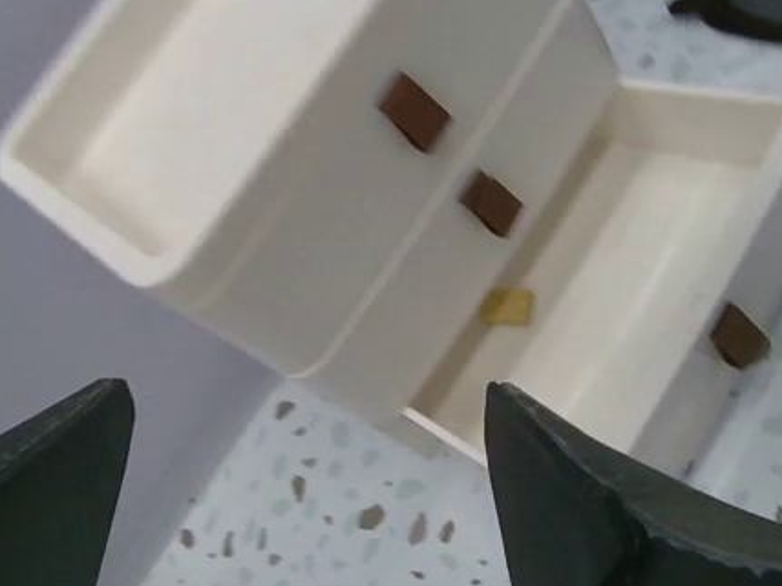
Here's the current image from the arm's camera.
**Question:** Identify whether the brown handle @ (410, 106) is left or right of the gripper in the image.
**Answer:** Right.

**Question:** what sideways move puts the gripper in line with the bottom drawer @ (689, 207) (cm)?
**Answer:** Right: 22.5 cm.

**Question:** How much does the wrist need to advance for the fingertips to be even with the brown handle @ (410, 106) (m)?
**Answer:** 0.194 m.

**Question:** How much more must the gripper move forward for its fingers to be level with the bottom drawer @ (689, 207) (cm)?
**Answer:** 24.8 cm.

